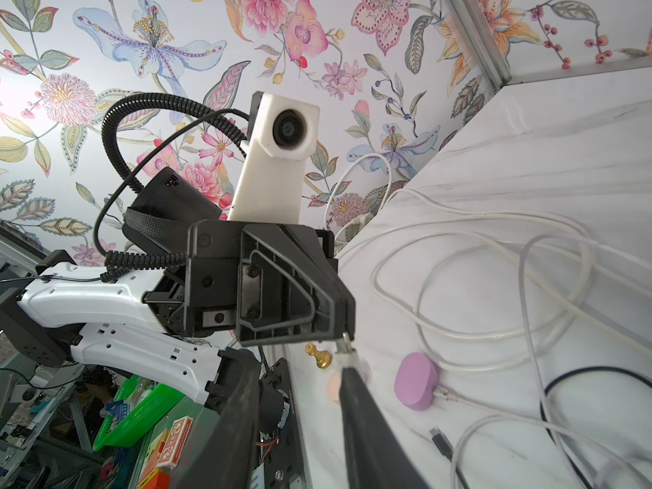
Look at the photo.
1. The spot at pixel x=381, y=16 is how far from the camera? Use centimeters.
58.4
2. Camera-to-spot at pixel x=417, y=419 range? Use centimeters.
33.9
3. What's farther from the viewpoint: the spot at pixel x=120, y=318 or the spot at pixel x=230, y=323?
spot at pixel x=120, y=318
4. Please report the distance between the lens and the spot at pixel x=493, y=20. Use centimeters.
58.8
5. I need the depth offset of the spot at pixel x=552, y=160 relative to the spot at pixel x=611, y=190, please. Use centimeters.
7.7
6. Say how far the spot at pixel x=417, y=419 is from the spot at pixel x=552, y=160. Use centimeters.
38.9
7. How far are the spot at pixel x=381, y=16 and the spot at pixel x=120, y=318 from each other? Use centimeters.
69.9
